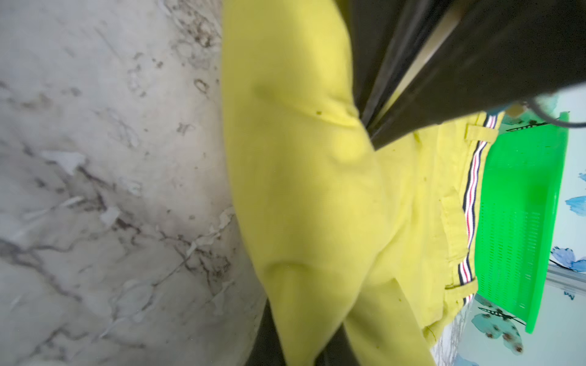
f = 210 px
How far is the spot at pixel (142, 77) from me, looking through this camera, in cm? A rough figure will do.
7 centimeters
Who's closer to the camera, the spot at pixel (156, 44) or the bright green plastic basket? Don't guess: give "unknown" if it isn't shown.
The spot at pixel (156, 44)
